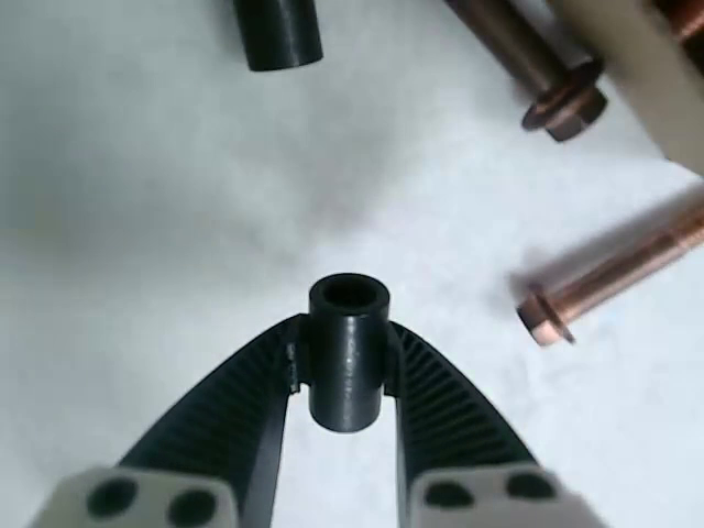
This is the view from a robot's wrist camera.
<question>distance camera the black sleeve
[A] 3 cm
[B] 12 cm
[C] 5 cm
[D] 8 cm</question>
<answer>[B]</answer>
<question>Measure longest side of the black sleeve.
[A] 9 cm
[B] 2 cm
[C] 19 cm
[D] 4 cm</question>
<answer>[D]</answer>
<question>Planning a pinch grasp on the black sleeve: how wide is it (cm)? A rough figure will do.</question>
<answer>3 cm</answer>
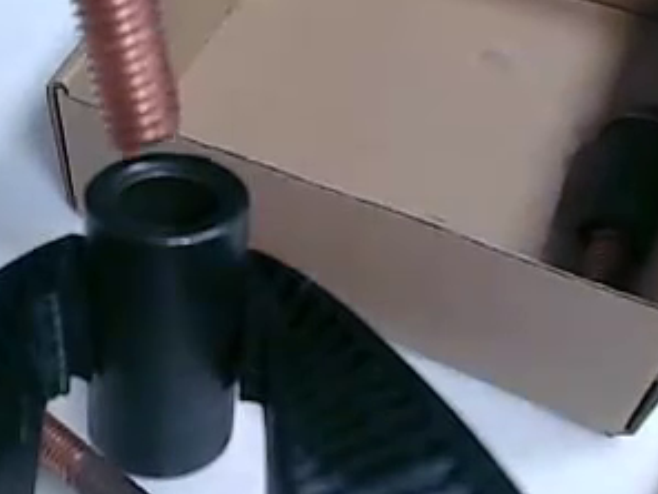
<question>distance camera the black sleeve
[A] 12 cm
[B] 4 cm
[C] 8 cm
[D] 5 cm</question>
<answer>[A]</answer>
